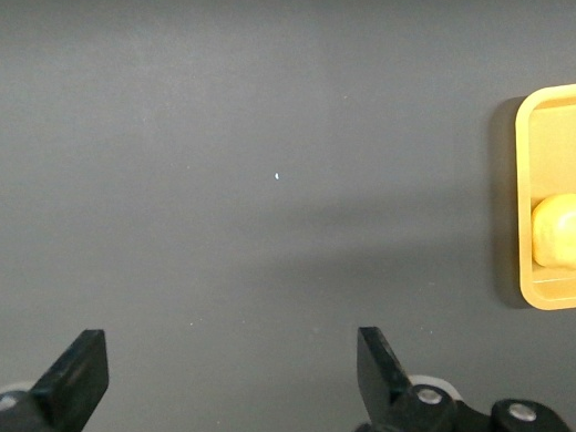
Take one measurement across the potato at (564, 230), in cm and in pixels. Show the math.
Real size ≈ 8.2 cm
Edges: (564, 194), (564, 267)
Apparent size = 267 − 194 = 73 px
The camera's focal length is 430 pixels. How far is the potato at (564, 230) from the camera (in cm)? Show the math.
Depth = focal length × real size / apparent size = 430 × 8.2 / 73 = 48.3 cm
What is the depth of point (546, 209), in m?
0.479
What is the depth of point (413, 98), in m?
0.506
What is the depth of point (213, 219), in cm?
53.0
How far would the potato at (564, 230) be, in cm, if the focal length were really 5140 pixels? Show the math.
Depth = focal length × real size / apparent size = 5140 × 8.2 / 73 = 577.4 cm
